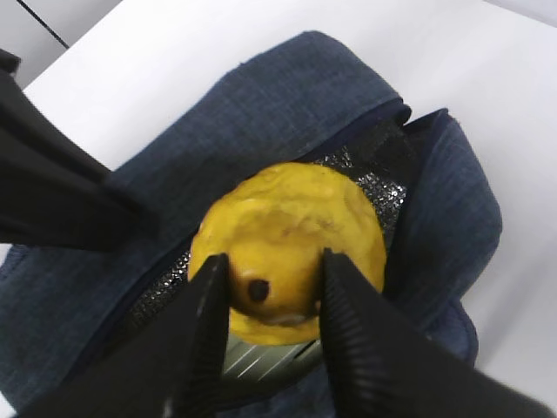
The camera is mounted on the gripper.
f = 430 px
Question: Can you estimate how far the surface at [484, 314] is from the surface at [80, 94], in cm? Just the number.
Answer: 48.5

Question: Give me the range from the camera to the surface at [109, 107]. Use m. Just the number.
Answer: 0.491

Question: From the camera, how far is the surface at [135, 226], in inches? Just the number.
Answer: 6.8

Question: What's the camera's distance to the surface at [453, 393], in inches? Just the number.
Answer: 2.4

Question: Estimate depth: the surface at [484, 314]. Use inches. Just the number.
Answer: 11.3

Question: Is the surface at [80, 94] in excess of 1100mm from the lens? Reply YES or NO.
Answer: NO.

